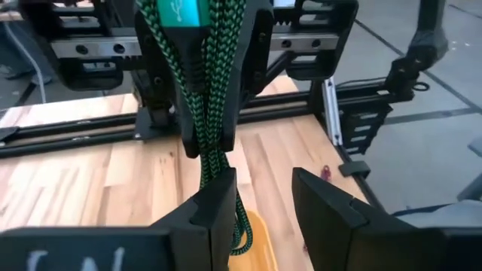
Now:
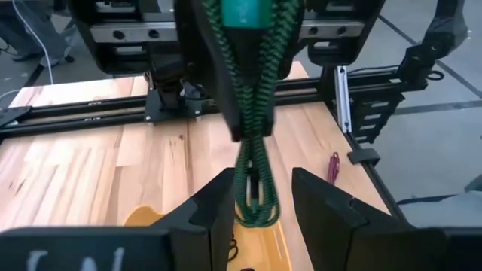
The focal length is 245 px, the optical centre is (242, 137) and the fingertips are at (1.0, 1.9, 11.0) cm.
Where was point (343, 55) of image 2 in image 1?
[320, 68]
